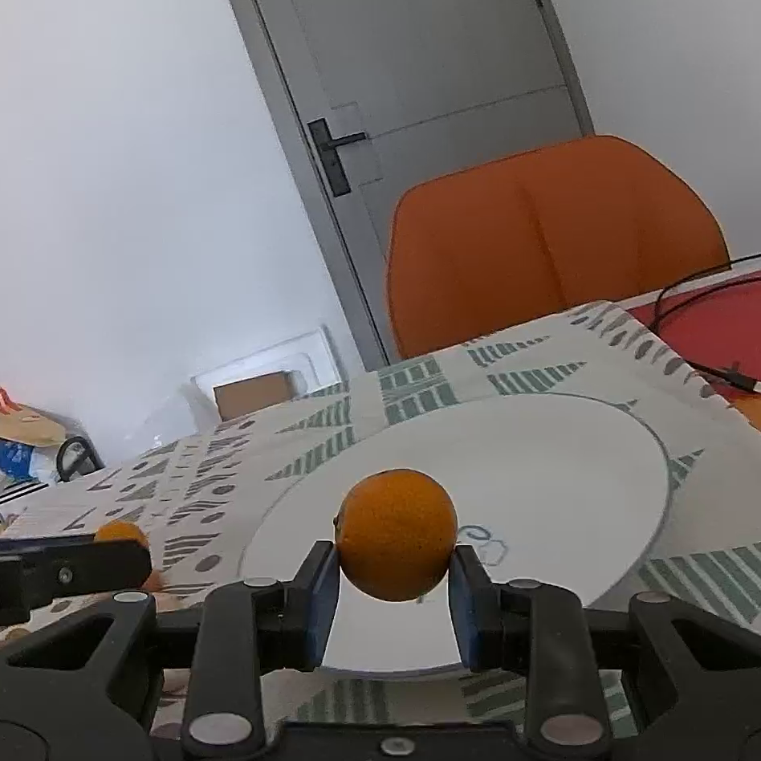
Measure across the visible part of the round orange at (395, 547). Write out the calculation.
Real size ≈ 3.1 cm
Endpoints: (395, 469), (395, 601)
Apparent size = 601 − 469 = 132 px
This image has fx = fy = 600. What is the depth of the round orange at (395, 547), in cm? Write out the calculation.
Depth = focal length × real size ÷ apparent size = 600 × 3.1 ÷ 132 = 14.1 cm
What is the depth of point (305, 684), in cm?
24.2
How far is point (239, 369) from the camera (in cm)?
180.8
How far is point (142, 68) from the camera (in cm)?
146.1
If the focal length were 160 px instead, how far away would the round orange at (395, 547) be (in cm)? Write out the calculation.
Depth = focal length × real size ÷ apparent size = 160 × 3.1 ÷ 132 = 3.8 cm
